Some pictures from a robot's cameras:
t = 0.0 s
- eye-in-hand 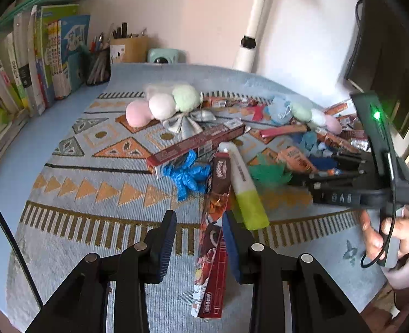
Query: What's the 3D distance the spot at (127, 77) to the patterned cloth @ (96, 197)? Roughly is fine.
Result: ~29 centimeters
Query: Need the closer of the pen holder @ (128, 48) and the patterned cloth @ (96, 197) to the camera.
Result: The patterned cloth
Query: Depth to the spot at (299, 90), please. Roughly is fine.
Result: ~46 centimeters
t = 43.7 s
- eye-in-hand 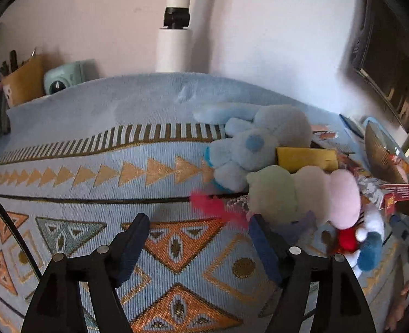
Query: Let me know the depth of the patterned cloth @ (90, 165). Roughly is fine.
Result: ~14 centimeters
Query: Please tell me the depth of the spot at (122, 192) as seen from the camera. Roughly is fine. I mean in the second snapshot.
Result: ~13 centimeters
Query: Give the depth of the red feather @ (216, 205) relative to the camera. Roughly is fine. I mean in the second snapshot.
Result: ~14 centimeters
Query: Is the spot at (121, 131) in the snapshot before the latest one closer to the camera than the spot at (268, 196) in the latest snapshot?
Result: No
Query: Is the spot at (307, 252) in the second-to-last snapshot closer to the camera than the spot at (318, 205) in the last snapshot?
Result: No
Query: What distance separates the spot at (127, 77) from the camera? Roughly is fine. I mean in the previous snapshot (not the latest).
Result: ~31 centimeters
